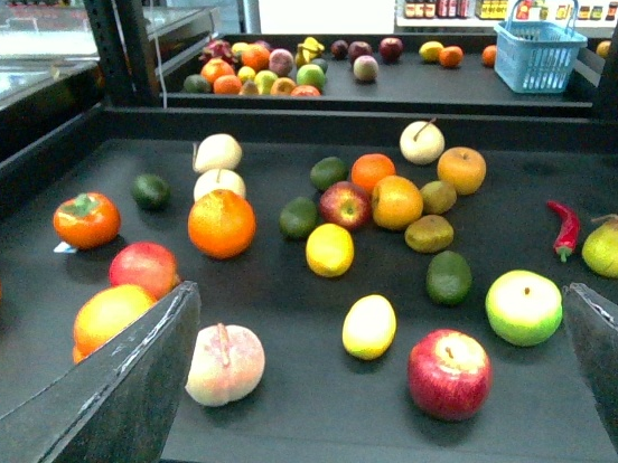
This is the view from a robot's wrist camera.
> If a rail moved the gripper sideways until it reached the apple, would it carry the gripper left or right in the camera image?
Right.
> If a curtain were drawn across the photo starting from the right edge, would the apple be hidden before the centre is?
Yes.
